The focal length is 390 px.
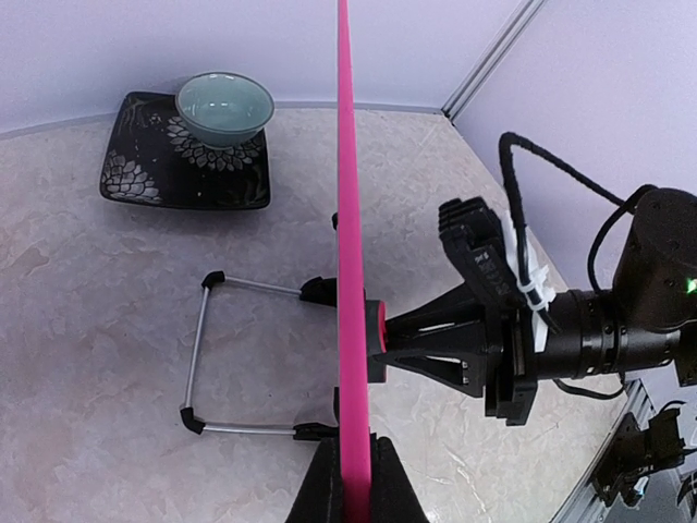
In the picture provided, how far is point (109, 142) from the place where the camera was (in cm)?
36.7

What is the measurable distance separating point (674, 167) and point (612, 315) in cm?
53.8

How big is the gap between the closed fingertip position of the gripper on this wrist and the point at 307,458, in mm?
255

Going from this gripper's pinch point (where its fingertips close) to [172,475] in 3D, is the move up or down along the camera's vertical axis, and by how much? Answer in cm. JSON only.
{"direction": "down", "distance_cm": 12.3}

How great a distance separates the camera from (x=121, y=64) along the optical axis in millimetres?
386

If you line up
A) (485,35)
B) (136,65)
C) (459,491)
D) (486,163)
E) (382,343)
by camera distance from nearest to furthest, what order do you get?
(382,343)
(459,491)
(136,65)
(485,35)
(486,163)

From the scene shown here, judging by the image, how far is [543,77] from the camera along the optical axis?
65.0cm

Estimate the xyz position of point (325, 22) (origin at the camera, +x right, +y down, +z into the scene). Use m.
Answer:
(-0.036, -0.352, 0.490)

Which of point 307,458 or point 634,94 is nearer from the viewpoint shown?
point 307,458

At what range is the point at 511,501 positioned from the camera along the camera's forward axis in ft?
1.193

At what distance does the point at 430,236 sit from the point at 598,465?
1.456 feet

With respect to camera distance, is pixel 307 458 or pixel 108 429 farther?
pixel 307 458

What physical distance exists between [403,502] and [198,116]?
18.59 inches

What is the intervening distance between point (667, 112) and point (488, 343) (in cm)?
62.1

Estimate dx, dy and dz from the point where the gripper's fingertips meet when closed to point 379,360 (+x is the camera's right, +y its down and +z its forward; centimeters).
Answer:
(1.8, 1.3, 15.2)

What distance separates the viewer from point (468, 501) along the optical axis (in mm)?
346

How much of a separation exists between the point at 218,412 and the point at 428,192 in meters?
0.452

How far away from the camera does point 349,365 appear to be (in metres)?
0.084

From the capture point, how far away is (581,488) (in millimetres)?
411

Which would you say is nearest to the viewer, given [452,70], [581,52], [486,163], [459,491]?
[459,491]

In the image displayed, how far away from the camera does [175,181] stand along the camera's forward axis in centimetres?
39.7

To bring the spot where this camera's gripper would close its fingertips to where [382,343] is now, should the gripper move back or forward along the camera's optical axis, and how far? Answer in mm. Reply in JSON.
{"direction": "forward", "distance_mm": 148}

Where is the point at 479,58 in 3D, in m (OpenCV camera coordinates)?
(0.282, -0.441, 0.721)

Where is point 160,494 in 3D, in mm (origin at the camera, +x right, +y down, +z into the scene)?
(-152, 187, 245)

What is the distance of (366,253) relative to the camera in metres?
0.475

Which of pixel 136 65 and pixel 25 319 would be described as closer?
pixel 25 319

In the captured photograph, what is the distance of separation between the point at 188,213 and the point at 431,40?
0.535m
